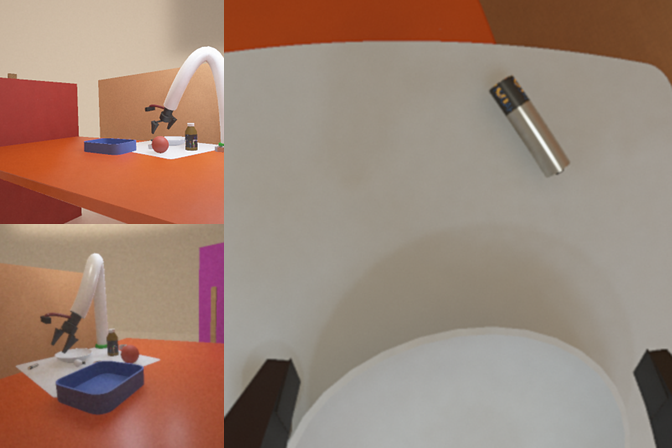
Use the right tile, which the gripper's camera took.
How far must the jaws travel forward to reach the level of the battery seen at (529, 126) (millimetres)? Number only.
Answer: 102
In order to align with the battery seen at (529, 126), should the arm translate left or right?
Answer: right
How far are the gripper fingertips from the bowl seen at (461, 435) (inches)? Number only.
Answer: 3.5
